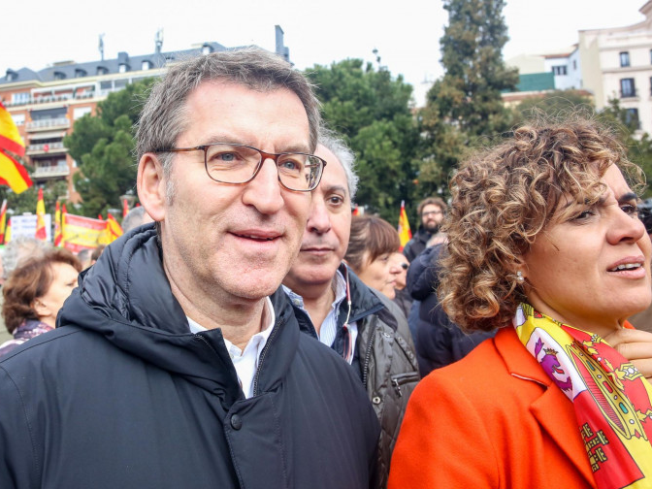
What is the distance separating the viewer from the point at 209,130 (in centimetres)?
160

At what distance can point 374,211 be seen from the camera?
2822cm

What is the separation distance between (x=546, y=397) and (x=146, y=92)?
5.46ft

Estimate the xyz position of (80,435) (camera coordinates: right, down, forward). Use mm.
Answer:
(-571, 442, 1312)

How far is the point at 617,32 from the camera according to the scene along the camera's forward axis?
5282 centimetres

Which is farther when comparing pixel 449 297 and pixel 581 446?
pixel 449 297

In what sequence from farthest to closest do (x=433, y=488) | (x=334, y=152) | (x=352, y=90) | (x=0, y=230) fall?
(x=352, y=90), (x=0, y=230), (x=334, y=152), (x=433, y=488)

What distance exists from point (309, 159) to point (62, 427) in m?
1.00

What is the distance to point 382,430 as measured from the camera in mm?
2351

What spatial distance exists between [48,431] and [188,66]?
1087 mm

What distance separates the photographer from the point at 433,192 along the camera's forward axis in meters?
26.9

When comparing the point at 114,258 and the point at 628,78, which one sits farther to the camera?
the point at 628,78

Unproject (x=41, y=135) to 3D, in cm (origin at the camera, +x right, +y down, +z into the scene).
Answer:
(-3502, -1342, 6943)

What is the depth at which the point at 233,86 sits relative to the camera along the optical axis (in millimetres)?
1644

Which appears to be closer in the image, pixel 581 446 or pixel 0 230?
pixel 581 446

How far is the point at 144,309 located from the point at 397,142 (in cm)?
2797

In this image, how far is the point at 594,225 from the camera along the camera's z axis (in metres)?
1.81

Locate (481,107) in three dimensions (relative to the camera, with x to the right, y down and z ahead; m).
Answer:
(7.50, -6.62, 27.70)

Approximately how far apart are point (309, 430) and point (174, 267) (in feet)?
2.03

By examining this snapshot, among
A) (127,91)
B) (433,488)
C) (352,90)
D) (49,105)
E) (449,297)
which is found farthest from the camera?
(49,105)

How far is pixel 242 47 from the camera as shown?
1.87 m

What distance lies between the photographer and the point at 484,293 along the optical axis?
189 centimetres

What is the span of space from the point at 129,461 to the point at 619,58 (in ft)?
183
